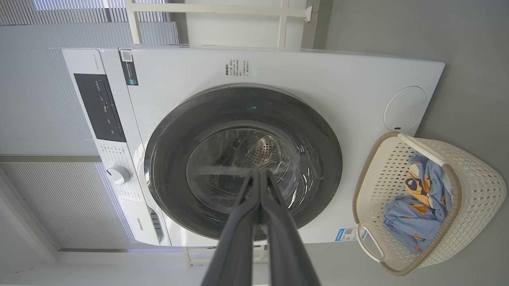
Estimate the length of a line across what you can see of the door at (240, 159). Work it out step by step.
True size ≈ 42.7 cm
Edges: (148, 173), (339, 145)
Apparent size = √((339 − 148)² + (173 − 145)²) = 193 px
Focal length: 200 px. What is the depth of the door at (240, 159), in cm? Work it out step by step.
Depth = focal length × true size ÷ apparent size = 200 × 42.7 ÷ 193 = 44.2 cm
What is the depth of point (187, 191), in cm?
51.4
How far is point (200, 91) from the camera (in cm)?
40.2
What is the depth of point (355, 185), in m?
0.547
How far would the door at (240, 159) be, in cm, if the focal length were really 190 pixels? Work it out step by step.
Depth = focal length × true size ÷ apparent size = 190 × 42.7 ÷ 193 = 42.0 cm
